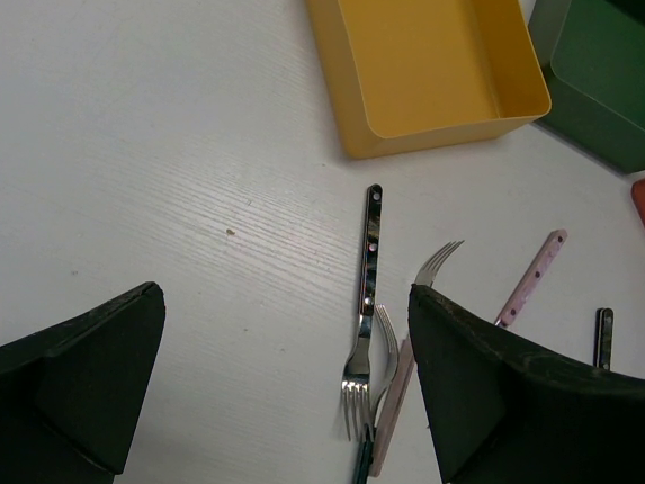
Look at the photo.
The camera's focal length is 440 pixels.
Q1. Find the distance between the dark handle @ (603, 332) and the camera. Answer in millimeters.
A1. 450 millimetres

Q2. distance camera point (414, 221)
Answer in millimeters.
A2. 408 millimetres

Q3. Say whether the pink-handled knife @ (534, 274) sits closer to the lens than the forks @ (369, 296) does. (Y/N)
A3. N

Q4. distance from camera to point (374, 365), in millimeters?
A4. 375 millimetres

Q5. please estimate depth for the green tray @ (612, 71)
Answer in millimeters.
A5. 511 millimetres

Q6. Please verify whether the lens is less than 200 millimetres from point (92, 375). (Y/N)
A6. Y

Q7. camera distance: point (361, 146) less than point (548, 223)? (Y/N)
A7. Y

